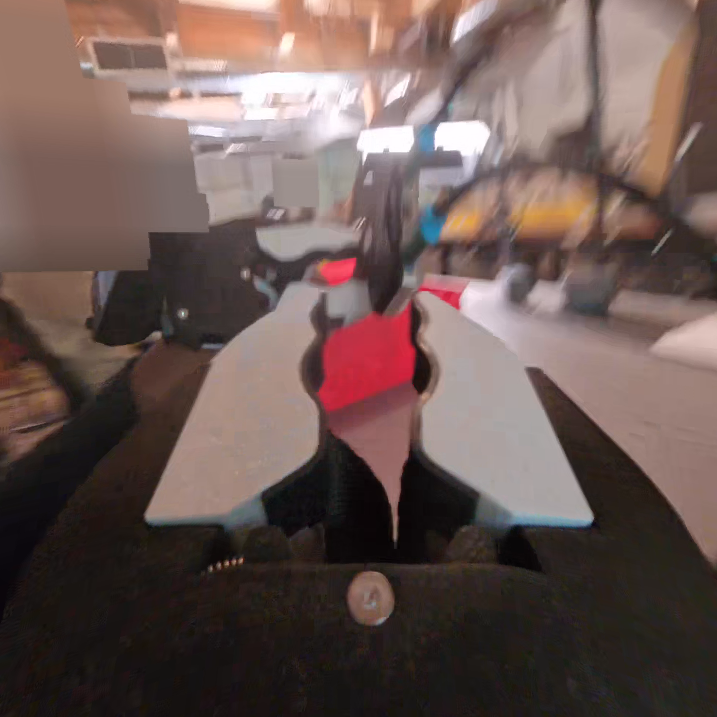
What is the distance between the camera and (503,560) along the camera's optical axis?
69 millimetres

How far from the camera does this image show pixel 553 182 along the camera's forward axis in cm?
305.2

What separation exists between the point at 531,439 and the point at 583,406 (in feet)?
1.171

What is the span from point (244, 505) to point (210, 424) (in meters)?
0.020

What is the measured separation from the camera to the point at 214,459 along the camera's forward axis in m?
0.074

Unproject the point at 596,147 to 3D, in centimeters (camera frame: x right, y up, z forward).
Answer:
(88.9, 79.1, 141.2)

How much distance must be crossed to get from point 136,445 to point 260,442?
0.023 m

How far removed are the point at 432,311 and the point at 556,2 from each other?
504.9cm

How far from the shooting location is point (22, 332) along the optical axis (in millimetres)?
781

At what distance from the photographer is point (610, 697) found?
45 mm

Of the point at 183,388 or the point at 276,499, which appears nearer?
the point at 276,499

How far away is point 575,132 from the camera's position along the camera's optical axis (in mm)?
1875

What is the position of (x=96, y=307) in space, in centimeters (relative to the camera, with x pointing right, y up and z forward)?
(-12.8, 2.6, 19.9)

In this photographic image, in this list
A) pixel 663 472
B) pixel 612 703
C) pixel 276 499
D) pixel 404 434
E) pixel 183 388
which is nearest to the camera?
pixel 612 703

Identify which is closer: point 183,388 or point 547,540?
point 547,540

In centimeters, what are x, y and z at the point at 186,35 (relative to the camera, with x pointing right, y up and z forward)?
(-192.5, 361.7, 422.5)

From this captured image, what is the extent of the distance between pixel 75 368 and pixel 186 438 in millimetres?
935

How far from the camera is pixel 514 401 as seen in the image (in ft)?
0.279

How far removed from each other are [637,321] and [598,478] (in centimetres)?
62.9

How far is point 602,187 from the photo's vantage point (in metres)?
1.461

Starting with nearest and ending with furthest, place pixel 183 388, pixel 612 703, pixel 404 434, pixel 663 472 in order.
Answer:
pixel 612 703 → pixel 183 388 → pixel 663 472 → pixel 404 434

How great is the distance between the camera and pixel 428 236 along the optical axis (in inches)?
85.46
